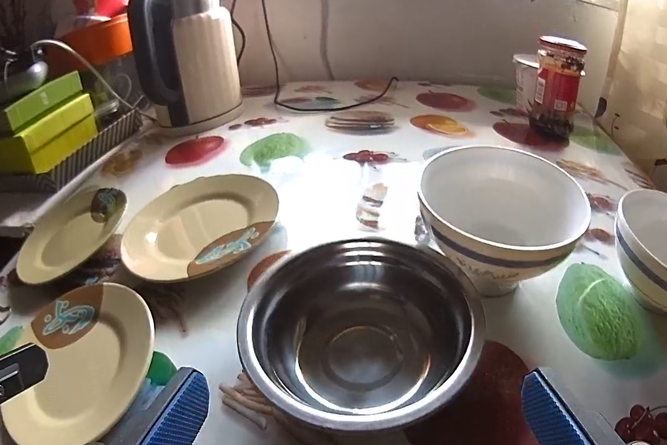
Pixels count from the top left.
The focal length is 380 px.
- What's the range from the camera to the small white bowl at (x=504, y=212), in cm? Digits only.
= 26.1
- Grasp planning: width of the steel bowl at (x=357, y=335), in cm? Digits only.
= 12.7
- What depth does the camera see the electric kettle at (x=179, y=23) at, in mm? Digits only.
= 391
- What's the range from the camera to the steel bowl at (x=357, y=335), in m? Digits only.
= 0.225
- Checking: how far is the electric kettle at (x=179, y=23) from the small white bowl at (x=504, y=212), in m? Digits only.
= 0.466
